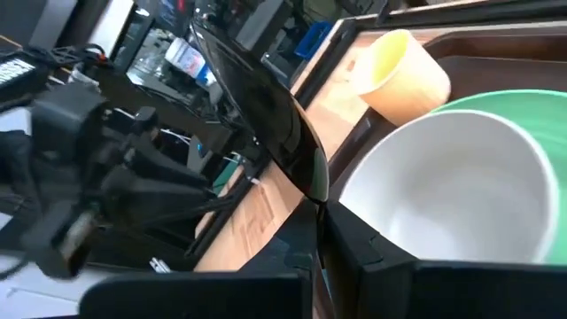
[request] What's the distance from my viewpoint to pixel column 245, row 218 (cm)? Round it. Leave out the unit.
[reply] 64
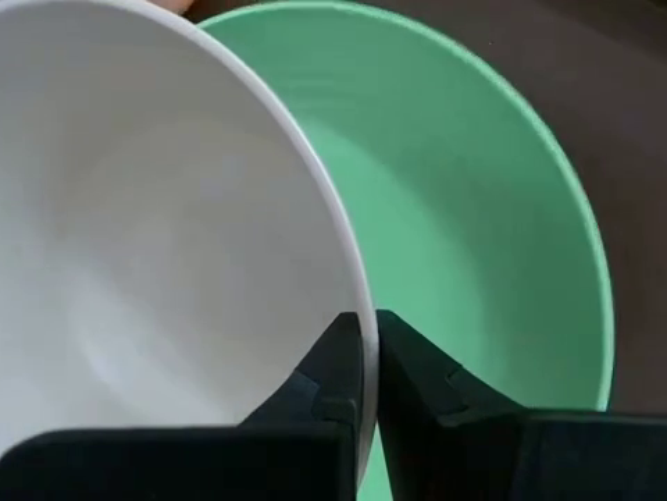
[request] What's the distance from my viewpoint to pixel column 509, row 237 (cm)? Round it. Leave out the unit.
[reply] 17
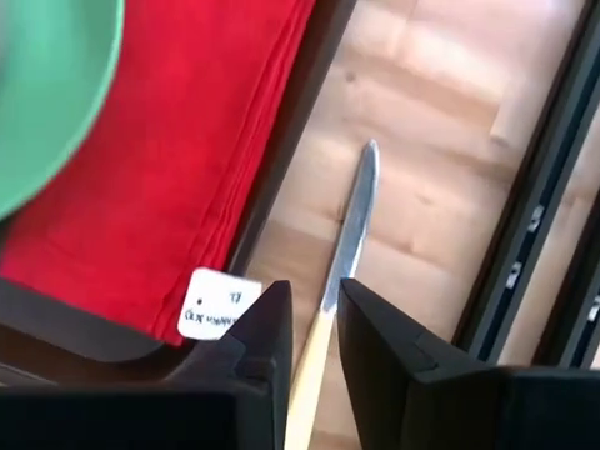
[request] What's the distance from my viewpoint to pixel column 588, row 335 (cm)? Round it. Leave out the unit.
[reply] 25
